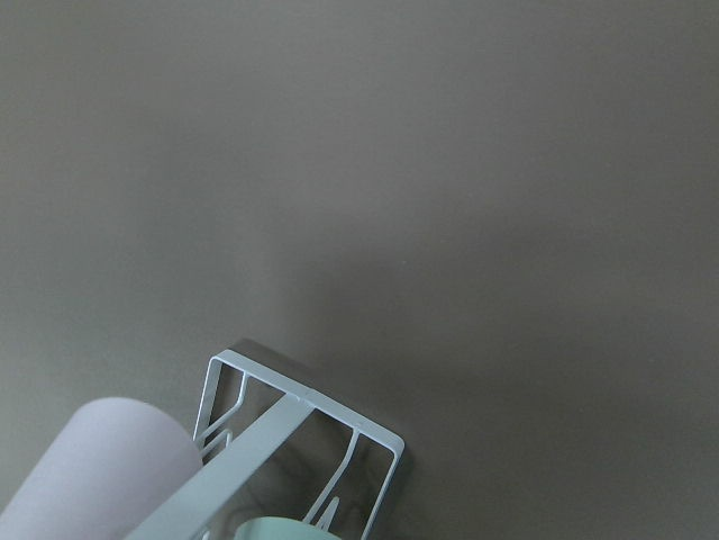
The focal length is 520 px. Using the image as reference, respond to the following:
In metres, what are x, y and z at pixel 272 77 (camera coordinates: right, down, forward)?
(-0.050, -0.111, 0.296)

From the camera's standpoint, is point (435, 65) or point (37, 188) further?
point (37, 188)

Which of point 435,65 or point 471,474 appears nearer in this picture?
point 435,65

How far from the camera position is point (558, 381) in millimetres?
271

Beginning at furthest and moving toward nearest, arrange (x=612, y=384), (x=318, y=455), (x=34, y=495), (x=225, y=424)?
1. (x=225, y=424)
2. (x=318, y=455)
3. (x=612, y=384)
4. (x=34, y=495)

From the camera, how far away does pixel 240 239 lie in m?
0.325

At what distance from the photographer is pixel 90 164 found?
1.171 feet

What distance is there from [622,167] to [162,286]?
0.941ft

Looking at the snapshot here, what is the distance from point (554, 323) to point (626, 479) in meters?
0.089

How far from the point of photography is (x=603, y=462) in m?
0.271

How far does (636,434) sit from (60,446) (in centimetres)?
28.1

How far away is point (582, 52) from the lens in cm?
23.8

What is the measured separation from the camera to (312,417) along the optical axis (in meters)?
0.332

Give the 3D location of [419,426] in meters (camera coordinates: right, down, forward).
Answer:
(0.035, 0.090, 0.306)

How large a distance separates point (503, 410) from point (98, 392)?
303 millimetres

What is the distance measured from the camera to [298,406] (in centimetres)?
31.0

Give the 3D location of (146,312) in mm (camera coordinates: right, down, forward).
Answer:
(-149, 27, 366)

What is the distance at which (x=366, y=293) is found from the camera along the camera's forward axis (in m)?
0.301

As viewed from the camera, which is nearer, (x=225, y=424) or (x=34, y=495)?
(x=34, y=495)

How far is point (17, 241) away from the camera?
400 millimetres

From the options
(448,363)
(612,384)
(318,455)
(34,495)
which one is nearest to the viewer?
(34,495)

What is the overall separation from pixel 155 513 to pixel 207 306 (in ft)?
0.505

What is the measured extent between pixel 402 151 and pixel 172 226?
0.163m
